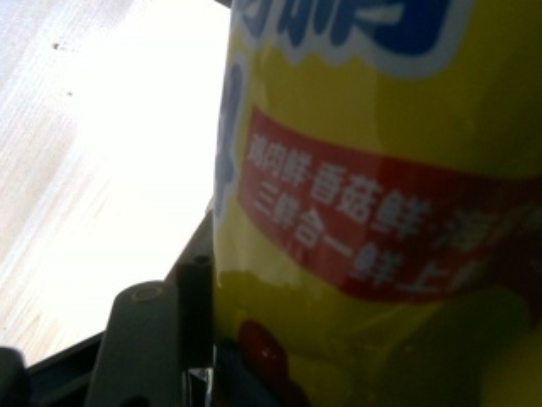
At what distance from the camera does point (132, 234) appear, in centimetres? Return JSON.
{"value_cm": 30.4}
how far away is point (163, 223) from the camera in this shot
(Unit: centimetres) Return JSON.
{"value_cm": 33.1}
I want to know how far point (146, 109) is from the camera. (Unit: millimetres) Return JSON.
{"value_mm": 241}
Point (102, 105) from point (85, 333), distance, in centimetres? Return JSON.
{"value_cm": 21.1}
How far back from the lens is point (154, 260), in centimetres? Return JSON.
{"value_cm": 35.8}
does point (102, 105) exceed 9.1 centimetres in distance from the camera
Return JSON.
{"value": true}
